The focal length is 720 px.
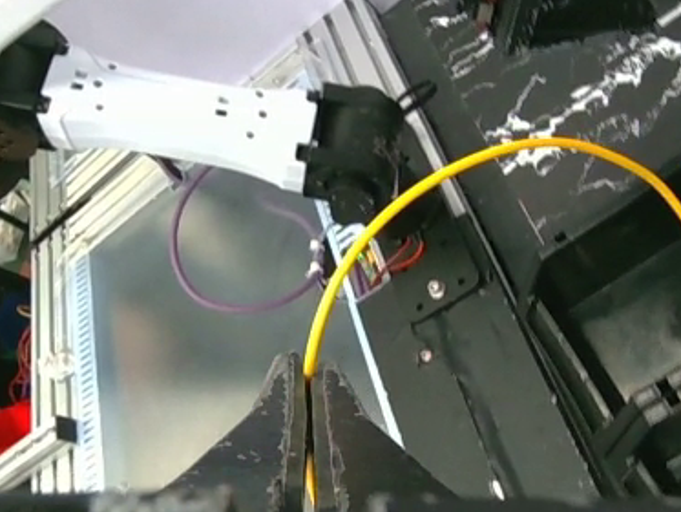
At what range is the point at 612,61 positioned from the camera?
576 millimetres

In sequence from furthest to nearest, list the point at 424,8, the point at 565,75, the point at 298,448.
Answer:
the point at 424,8 → the point at 565,75 → the point at 298,448

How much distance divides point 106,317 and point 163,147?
390mm

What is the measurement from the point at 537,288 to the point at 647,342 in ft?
0.260

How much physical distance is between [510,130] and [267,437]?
550 millimetres

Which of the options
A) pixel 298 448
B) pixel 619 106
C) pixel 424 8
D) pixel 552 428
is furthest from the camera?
pixel 424 8

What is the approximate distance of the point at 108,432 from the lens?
762mm

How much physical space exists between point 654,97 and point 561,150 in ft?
0.248

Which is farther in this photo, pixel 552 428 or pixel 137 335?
pixel 137 335

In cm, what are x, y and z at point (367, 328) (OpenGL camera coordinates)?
(2.3, -6.1, -60.9)

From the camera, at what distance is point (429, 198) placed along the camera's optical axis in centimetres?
59.9

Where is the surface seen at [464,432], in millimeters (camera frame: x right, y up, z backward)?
(90, -128, -520)

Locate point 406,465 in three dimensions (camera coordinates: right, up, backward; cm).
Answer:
(0.8, -2.6, -8.8)

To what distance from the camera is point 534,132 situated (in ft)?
1.945

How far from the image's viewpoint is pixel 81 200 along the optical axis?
3.261ft

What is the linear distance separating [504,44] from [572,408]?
0.267m

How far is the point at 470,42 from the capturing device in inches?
26.55

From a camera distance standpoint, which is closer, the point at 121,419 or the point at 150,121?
the point at 150,121

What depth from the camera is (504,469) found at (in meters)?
0.492

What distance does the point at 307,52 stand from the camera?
2.670ft

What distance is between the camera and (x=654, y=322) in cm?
47.5

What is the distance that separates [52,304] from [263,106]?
0.557 meters

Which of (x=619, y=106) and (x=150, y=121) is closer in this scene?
(x=150, y=121)
